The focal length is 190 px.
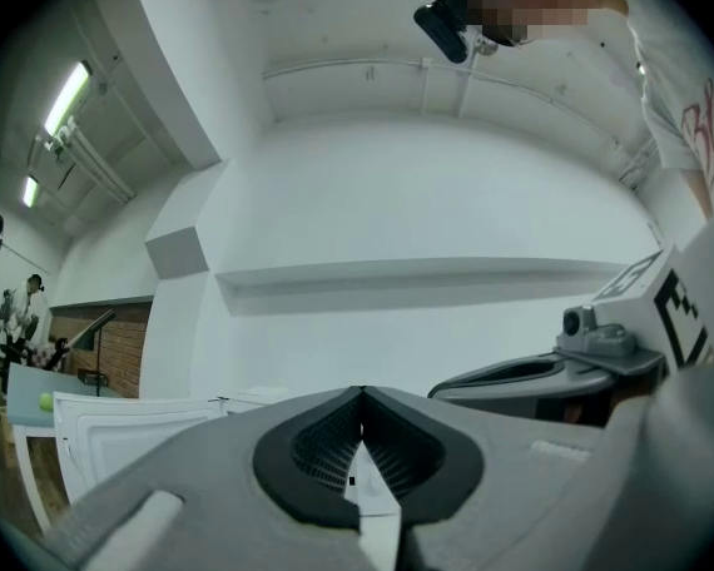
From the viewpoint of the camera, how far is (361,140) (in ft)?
3.64

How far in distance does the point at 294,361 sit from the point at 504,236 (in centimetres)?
109.1

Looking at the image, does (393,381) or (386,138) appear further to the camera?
(386,138)

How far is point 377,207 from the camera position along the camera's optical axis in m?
0.83

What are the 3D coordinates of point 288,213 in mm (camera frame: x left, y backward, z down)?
(328, -861, -346)

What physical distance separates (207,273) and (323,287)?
1.772ft

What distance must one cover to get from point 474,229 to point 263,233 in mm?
956

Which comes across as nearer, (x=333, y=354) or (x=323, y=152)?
(x=333, y=354)

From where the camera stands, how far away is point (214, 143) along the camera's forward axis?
0.78 meters

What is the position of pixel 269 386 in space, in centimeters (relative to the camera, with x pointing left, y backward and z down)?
(37.2, -70.6, 42.2)

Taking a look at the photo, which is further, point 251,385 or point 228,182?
point 228,182

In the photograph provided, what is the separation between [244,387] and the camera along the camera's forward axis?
70.8 centimetres

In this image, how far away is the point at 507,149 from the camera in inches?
42.79

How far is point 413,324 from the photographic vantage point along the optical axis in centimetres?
76.0

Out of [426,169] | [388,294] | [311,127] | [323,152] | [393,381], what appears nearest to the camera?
[393,381]

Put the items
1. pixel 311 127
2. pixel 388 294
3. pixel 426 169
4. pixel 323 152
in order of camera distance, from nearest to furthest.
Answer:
pixel 388 294, pixel 426 169, pixel 323 152, pixel 311 127

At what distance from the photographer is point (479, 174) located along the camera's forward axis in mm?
928

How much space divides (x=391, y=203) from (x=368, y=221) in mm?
153

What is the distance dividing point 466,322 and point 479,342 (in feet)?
0.34

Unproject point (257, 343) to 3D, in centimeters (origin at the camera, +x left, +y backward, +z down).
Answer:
(45.1, -78.4, 25.9)

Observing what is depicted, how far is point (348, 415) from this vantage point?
91mm

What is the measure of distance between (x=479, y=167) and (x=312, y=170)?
3.355ft

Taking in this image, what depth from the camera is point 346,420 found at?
0.09m
